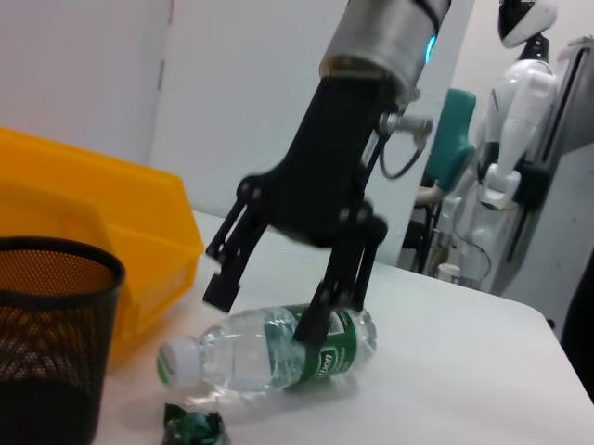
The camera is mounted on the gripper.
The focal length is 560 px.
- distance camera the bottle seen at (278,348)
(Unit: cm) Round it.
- It's 40 cm away.
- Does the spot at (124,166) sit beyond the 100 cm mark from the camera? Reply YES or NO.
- NO
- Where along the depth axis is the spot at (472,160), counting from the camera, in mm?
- That's 1994 mm.
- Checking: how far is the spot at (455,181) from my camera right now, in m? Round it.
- About 1.54 m.
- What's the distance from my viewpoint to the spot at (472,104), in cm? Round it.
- I'd say 165 cm.
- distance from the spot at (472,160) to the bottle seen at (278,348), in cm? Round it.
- 175 cm
